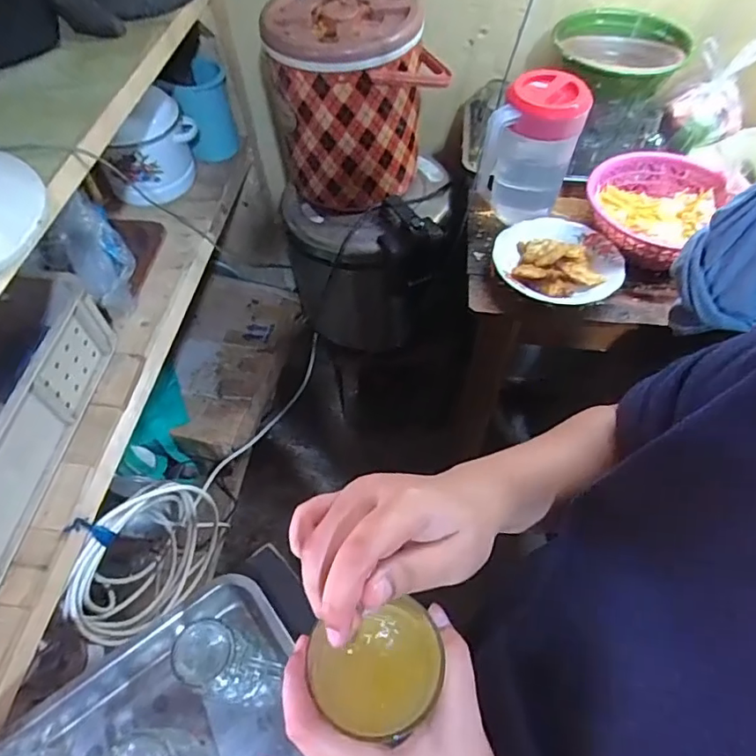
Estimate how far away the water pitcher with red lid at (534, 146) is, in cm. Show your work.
Edge pixels: (563, 70), (505, 224)
Real size: about 28.0 cm
Size in the image = sqrt((563 - 505)^2 + (224 - 70)^2) = 165 px
Focal length: about 540 px
Depth = focal length * real size / size in the image = 540 * 28.0 / 165 = 91.6 cm
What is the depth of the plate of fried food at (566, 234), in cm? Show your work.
Edge pixels: (493, 243), (625, 280)
Real size: about 22.9 cm
Size in the image = sqrt((625 - 493)^2 + (280 - 243)^2) = 137 px
Depth = focal length * real size / size in the image = 540 * 22.9 / 137 = 90.3 cm
